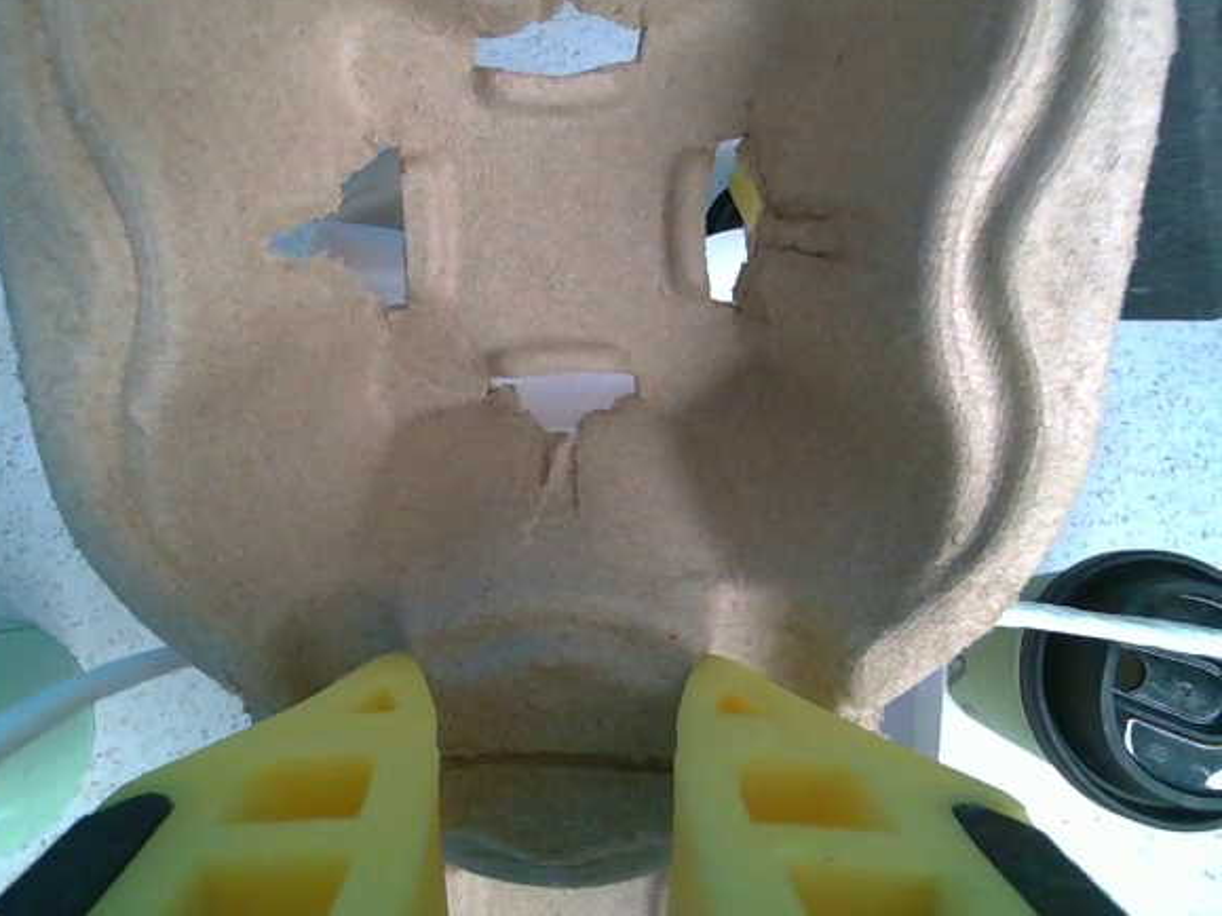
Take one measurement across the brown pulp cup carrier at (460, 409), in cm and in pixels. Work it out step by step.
Actual size ≈ 10.0 cm
Opposite edges: (30, 409), (1098, 409)
Size in the image = 1098 - 30 = 1068 px
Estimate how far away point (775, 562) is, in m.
0.09
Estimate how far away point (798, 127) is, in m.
0.09
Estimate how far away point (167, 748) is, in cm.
37.4
